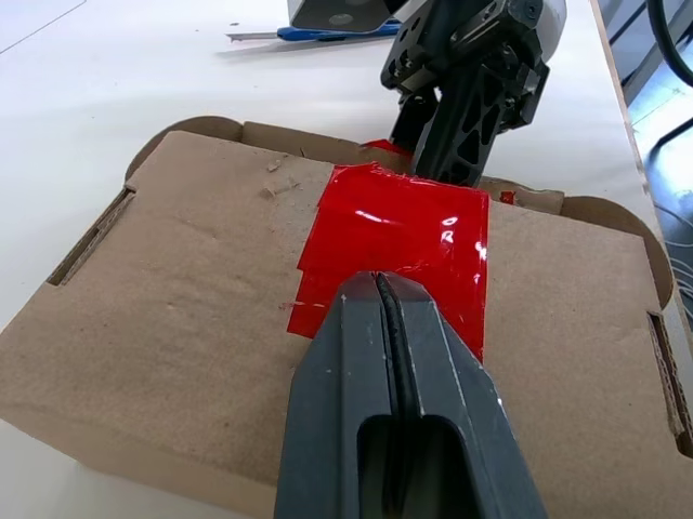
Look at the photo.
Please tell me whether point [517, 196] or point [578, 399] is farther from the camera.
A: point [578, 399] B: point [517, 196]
B
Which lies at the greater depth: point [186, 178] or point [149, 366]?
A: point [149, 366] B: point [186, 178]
B
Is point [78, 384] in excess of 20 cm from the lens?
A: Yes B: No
B
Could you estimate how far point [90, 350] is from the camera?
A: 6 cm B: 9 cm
B
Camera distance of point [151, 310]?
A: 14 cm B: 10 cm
B
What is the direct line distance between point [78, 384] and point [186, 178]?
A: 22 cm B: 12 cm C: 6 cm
C
